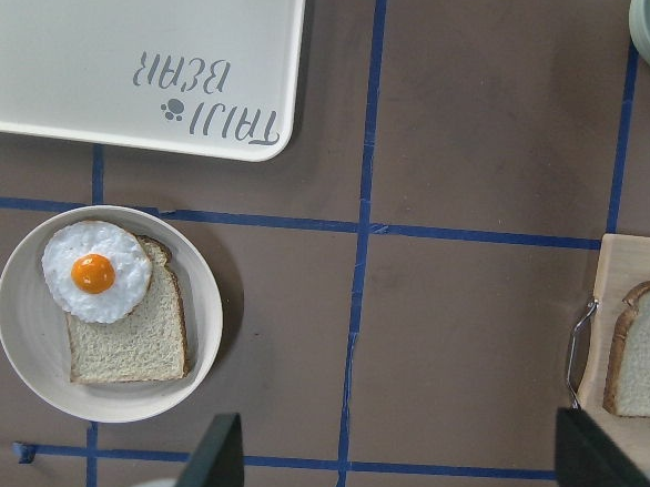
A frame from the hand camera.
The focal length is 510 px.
Operator: How far ahead of the fingertips, along the gripper's axis, is the plate located at column 33, row 325 in mm? Digits only.
Robot: 309
Operator: gripper has to go left to reach the plate located at column 33, row 325? (Y/N)
Robot: Y.
